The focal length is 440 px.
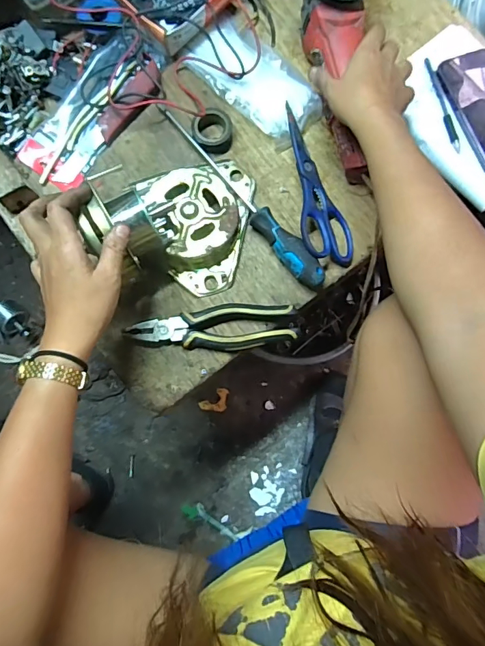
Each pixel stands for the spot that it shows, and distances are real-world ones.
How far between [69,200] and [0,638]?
1.086 feet

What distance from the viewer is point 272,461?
801mm

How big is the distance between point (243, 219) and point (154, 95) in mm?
192

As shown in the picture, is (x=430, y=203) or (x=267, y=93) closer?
(x=430, y=203)

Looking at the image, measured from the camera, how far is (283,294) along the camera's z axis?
0.526m

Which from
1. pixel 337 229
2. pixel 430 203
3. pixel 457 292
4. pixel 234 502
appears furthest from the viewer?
pixel 234 502

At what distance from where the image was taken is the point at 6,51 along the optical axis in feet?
1.700

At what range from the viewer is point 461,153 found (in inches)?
21.52

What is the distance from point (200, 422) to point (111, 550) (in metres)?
0.385

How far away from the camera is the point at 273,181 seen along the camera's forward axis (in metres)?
0.551

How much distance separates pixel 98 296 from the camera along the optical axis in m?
0.382

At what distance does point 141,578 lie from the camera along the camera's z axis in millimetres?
447

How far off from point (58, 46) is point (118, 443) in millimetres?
623

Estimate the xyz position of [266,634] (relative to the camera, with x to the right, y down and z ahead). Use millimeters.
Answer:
(15, 200, 282)

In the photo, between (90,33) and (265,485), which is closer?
(90,33)

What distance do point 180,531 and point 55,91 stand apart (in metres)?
0.721

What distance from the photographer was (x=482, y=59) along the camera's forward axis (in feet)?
1.864

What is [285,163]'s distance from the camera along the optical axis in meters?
0.555

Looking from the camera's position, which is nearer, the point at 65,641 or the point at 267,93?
the point at 65,641

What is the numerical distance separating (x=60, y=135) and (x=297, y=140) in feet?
0.956

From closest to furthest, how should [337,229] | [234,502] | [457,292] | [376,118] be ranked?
[457,292]
[376,118]
[337,229]
[234,502]

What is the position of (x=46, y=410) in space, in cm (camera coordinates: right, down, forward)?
(-15.6, 6.9, 34.8)

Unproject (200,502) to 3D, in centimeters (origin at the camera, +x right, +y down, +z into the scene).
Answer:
(-7.6, 32.4, 79.2)
